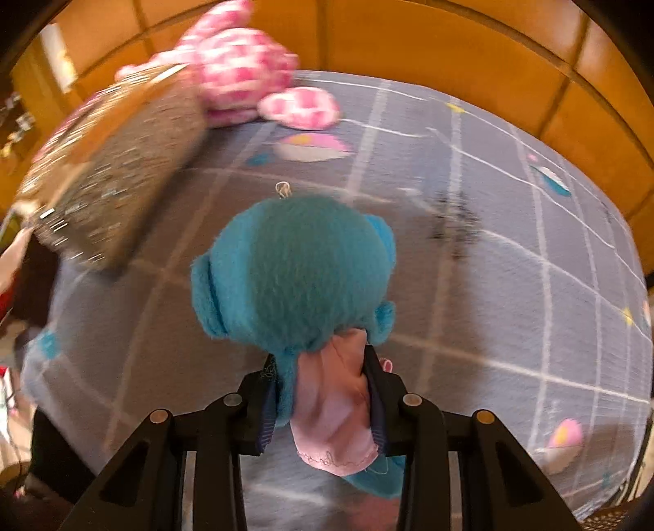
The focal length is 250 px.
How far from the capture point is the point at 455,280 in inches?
6.34

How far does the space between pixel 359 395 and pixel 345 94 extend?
0.334 meters

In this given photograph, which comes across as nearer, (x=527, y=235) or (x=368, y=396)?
(x=368, y=396)

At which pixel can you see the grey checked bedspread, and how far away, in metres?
[511, 286], 0.159 metres

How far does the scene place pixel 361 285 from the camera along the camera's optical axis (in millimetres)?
75

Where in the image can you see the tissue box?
(110,176)

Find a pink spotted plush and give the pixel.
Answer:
(245, 70)

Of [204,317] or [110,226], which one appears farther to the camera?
[110,226]

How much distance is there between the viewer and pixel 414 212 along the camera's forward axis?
0.599 feet

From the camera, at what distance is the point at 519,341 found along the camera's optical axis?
141 millimetres

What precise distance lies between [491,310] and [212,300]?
17.6 centimetres

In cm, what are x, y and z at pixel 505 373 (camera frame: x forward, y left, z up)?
(13.2, -12.8, -6.2)

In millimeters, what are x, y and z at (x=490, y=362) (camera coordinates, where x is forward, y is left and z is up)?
(136, -114, -53)

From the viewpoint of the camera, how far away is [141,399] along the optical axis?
0.402 feet

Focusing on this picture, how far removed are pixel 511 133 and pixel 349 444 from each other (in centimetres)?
43.6

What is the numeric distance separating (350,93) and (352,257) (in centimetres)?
30.7

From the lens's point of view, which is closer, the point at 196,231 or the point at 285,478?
the point at 285,478

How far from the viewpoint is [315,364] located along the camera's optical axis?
0.085 m

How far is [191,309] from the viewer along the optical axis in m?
0.149

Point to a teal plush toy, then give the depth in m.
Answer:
(299,278), 0.071 m

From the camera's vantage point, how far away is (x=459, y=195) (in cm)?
19.3
